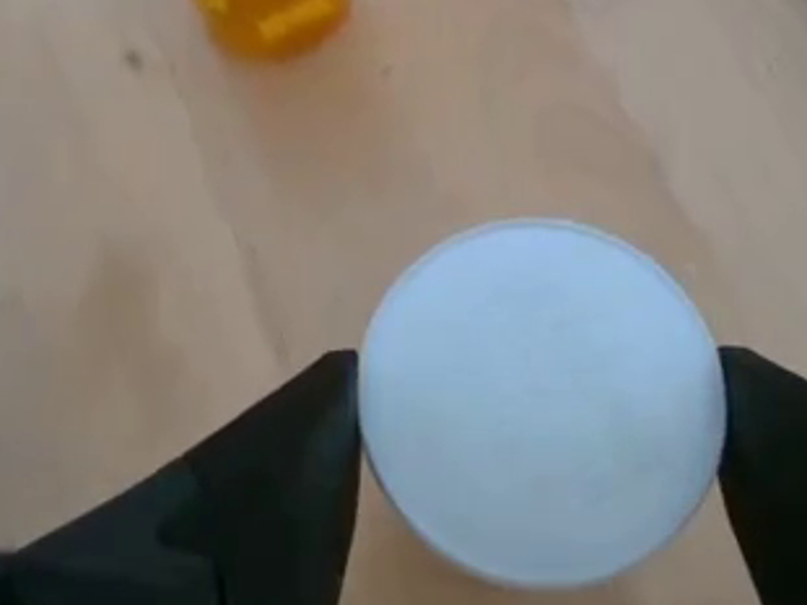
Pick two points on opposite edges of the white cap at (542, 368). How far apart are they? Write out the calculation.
True size ≈ 4.3 cm
Endpoints: (542, 222), (542, 585)
Apparent size = 585 − 222 = 363 px
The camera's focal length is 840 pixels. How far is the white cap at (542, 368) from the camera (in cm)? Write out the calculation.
Depth = focal length × true size ÷ apparent size = 840 × 4.3 ÷ 363 = 10.0 cm
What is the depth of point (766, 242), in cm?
18.5
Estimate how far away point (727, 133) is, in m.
0.196
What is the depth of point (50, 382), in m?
0.174
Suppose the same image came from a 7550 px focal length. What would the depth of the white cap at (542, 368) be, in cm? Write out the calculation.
Depth = focal length × true size ÷ apparent size = 7550 × 4.3 ÷ 363 = 89.4 cm
